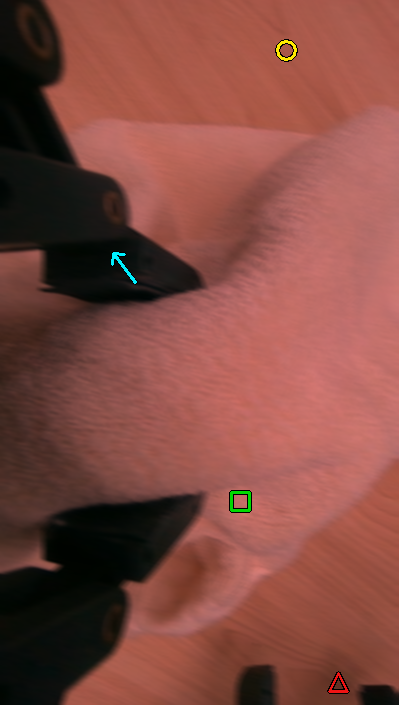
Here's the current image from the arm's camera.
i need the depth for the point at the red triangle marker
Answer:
241 millimeters from the camera.
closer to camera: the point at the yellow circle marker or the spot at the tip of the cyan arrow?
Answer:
Pretty sure it's the spot at the tip of the cyan arrow.
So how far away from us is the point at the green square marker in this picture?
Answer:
Estimated at 98 millimeters.
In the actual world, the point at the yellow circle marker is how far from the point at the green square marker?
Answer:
Straight line: 235 millimeters.
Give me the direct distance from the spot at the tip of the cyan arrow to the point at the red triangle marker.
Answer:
roughly 315 millimeters
